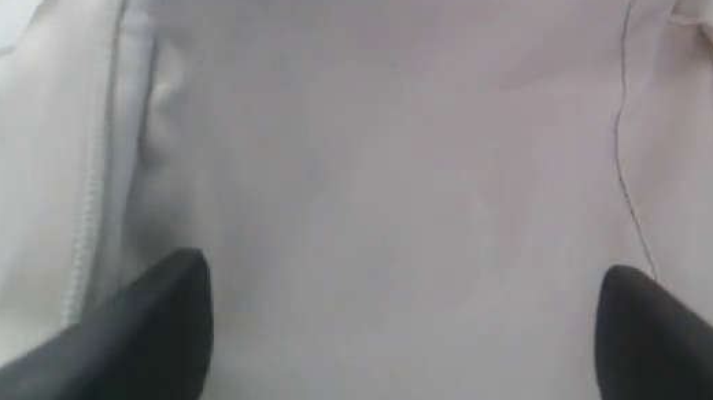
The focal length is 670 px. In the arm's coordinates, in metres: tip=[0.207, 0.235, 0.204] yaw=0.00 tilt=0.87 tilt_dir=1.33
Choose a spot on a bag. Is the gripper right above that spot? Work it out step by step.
Bag: pixel (416, 292)
Spot straight below the gripper: (294, 388)
Error right in the picture ≈ 0.043 m
Error up in the picture ≈ 0.036 m
Picture right, in the arm's axes = (cos(yaw), sin(yaw)) = (cos(0.00), sin(0.00)) = (1.000, 0.000)
Picture up, in the arm's axes = (-sin(yaw), cos(yaw)) = (0.000, 1.000)
Move = error right × picture right + error up × picture up = 0.043 × (1.000, 0.000) + 0.036 × (0.000, 1.000) = (0.043, 0.036) m
Target = tip + move = (0.207, 0.235) + (0.043, 0.036) = (0.250, 0.271) m
Length of the move = √(0.043² + 0.036²) = 0.056 m
Lined up (within 0.02 m)? 0.056 ≥ 0.02, so no
